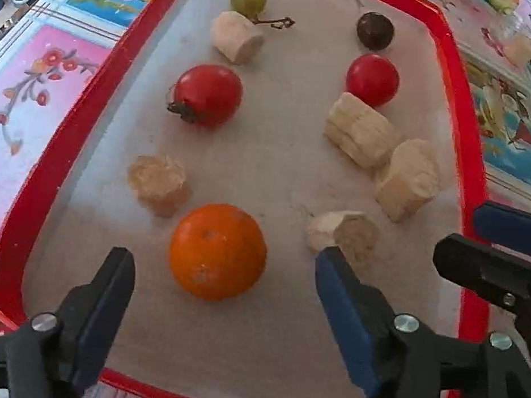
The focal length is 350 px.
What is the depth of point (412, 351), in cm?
6.0
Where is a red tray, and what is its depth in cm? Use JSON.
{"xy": [17, 211], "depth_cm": 11.5}
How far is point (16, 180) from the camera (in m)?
0.146
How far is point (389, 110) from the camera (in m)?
0.198
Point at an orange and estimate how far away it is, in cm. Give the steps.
Location: (217, 252)
Endpoints: (169, 266), (264, 237)
Span in the image = sqrt((264 - 169)**2 + (266 - 237)**2) = 99 px
Actual span ~ 3.5 cm
Depth = focal length * actual span / span in the image = 350 * 3.5 / 99 = 12.4 cm
